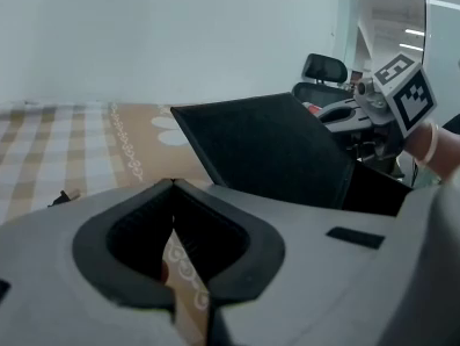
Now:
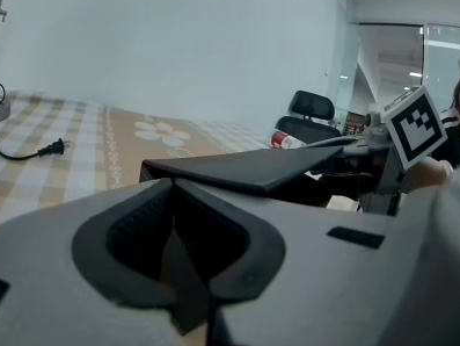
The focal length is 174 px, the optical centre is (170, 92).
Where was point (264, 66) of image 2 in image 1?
[279, 31]
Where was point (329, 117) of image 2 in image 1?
[341, 80]
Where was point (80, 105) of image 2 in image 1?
[77, 108]
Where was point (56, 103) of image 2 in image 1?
[45, 114]
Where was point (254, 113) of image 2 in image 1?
[271, 83]
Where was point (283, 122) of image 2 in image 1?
[298, 88]
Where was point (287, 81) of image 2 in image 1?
[300, 45]
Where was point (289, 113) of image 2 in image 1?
[302, 78]
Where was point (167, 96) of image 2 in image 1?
[181, 79]
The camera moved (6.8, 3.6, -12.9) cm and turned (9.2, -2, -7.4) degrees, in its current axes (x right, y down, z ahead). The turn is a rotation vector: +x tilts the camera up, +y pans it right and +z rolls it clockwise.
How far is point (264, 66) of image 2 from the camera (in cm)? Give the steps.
In image 1: (279, 31)
Lens distortion: too large to triangulate
Estimated depth ~ 90.3 cm
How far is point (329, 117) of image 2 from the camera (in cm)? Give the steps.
In image 1: (341, 80)
Lens distortion: too large to triangulate
Estimated depth ~ 101.6 cm
